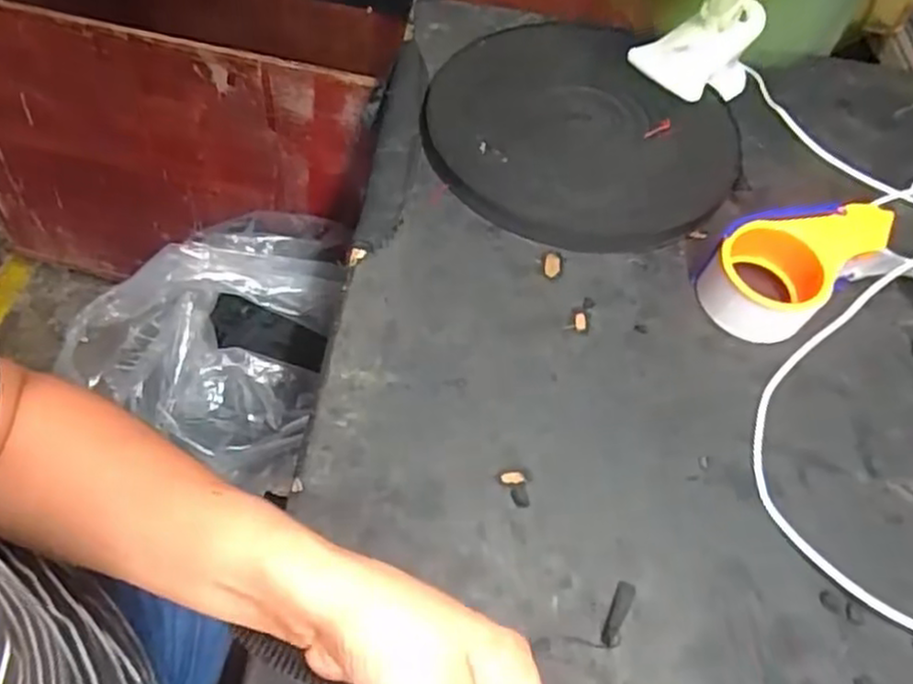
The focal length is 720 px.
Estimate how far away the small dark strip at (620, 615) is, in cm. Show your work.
Opposite edges: (628, 582), (605, 648)
Real size ≈ 4.0 cm
Apparent size = √((628 - 605)² + (648 - 582)²) = 70 px
Depth = focal length · real size / apparent size = 720 · 4.0 / 70 = 41.1 cm
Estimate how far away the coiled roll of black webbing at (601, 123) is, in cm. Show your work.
Opposite edges: (423, 135), (740, 137)
Real size ≈ 29.0 cm
Apparent size = √((740 - 423)² + (137 - 135)²) = 317 px
Depth = focal length · real size / apparent size = 720 · 29.0 / 317 = 65.9 cm
